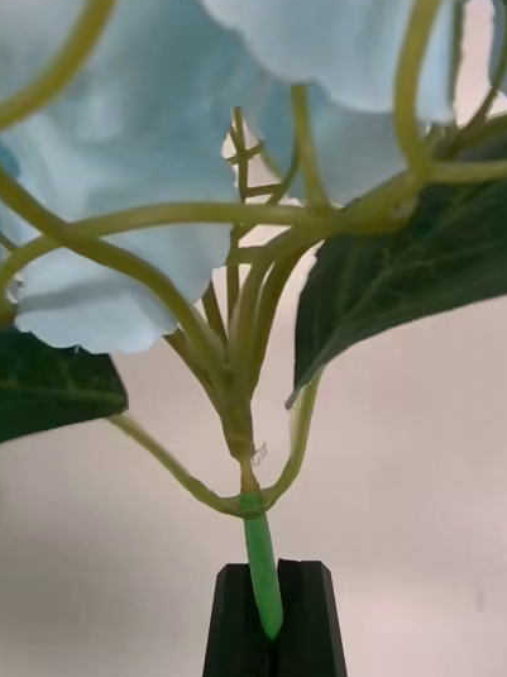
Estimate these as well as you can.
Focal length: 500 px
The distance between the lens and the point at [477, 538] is 0.249 m.
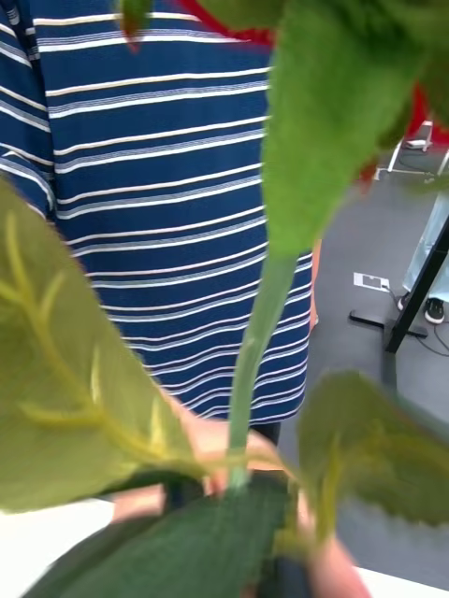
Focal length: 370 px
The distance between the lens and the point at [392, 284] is 2.290 m.
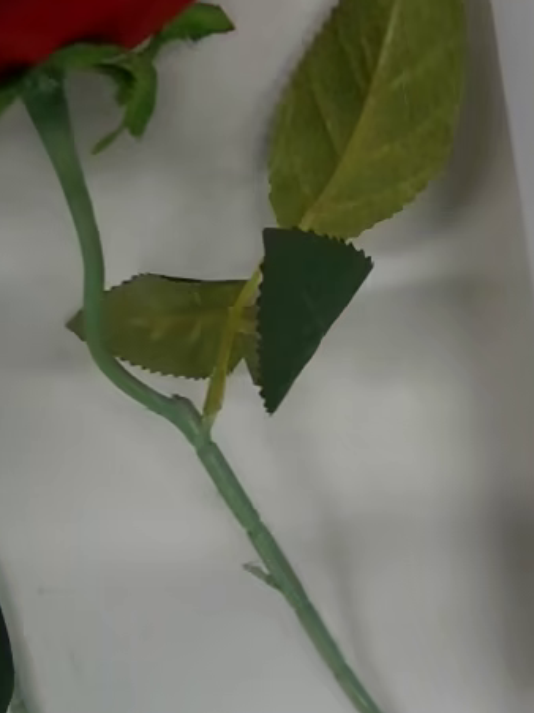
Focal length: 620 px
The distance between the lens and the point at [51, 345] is 0.177 m.
